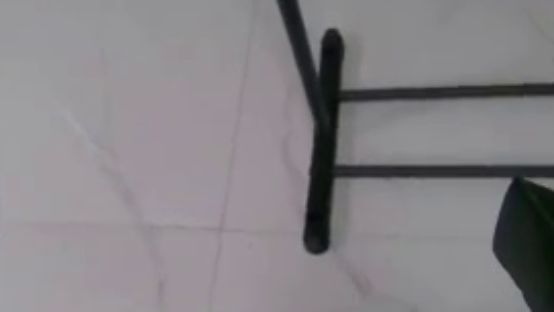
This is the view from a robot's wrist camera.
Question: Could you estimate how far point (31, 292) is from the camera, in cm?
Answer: In this image, the depth of point (31, 292) is roughly 109 cm.

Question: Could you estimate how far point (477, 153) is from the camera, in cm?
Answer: In this image, the depth of point (477, 153) is roughly 107 cm.

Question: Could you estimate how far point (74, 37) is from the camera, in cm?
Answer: In this image, the depth of point (74, 37) is roughly 134 cm.

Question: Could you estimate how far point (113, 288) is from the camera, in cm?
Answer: In this image, the depth of point (113, 288) is roughly 107 cm.

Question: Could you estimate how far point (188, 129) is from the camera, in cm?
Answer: In this image, the depth of point (188, 129) is roughly 119 cm.

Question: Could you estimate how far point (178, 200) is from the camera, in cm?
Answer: In this image, the depth of point (178, 200) is roughly 113 cm.

